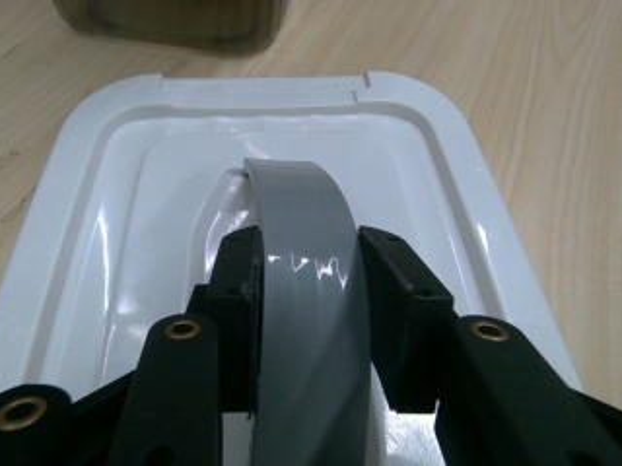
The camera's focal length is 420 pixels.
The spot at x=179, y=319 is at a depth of 6.9cm.
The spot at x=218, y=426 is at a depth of 4.9cm.
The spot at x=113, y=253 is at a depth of 15.5cm.
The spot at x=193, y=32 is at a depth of 21.7cm.
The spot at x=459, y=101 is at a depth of 22.6cm.
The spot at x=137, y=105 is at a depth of 18.6cm.
